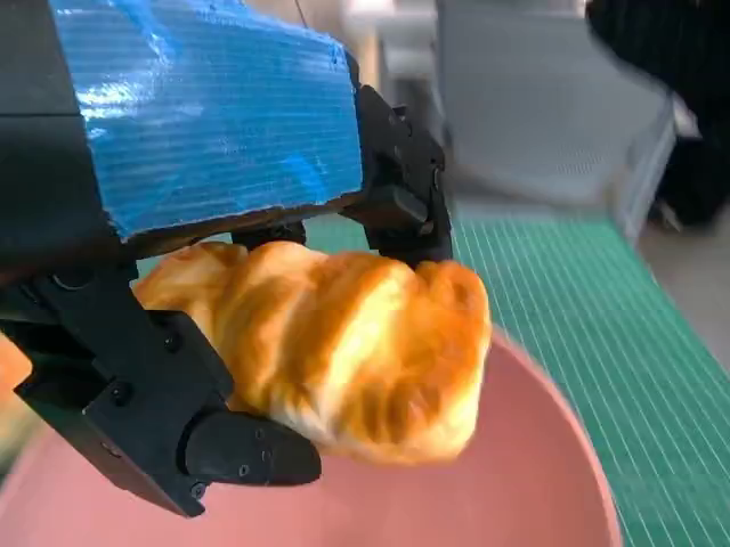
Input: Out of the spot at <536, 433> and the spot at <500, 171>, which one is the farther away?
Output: spot at <500, 171>
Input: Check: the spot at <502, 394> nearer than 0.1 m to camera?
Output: no
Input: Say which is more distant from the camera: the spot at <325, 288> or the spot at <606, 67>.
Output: spot at <606, 67>
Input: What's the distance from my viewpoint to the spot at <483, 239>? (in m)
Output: 0.43
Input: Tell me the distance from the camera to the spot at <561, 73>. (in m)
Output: 0.87
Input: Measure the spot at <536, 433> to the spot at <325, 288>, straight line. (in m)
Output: 0.13
